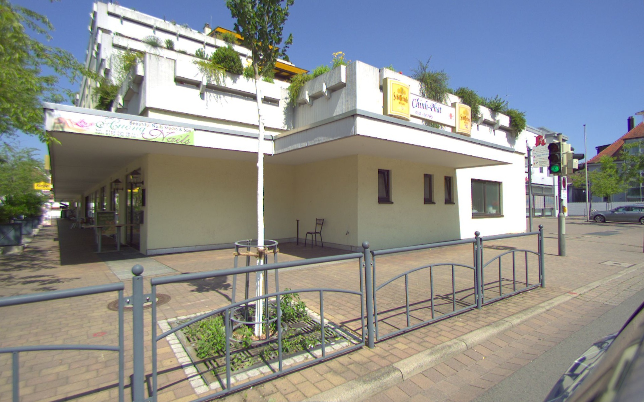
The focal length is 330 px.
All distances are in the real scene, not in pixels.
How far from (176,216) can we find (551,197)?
4048cm

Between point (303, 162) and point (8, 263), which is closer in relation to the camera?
point (8, 263)

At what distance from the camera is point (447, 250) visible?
9.56 meters

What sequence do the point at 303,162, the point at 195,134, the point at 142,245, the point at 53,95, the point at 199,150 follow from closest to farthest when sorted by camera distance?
the point at 53,95
the point at 195,134
the point at 199,150
the point at 142,245
the point at 303,162

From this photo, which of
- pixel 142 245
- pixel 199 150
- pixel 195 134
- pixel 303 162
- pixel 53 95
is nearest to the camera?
pixel 53 95

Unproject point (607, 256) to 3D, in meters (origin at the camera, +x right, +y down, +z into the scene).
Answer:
(7.68, 1.52, 8.82)

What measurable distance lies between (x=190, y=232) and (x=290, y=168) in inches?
158

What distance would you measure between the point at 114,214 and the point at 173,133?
24.4 ft

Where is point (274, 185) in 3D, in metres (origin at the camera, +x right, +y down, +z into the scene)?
(-1.46, -0.40, 11.35)

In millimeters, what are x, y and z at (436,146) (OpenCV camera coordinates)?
(2910, -1185, 8143)

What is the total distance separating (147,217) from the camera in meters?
8.90

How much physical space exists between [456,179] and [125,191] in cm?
1218

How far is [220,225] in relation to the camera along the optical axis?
399 inches

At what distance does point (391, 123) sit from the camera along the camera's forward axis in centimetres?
710

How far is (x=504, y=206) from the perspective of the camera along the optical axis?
1519 centimetres

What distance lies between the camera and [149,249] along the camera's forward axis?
349 inches

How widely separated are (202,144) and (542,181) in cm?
3863

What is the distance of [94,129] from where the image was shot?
6.44m

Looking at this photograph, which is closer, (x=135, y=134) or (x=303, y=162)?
(x=135, y=134)

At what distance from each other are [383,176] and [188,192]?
5.85 meters

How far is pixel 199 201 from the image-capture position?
973cm

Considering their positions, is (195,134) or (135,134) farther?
(195,134)

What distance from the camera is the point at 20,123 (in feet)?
16.2
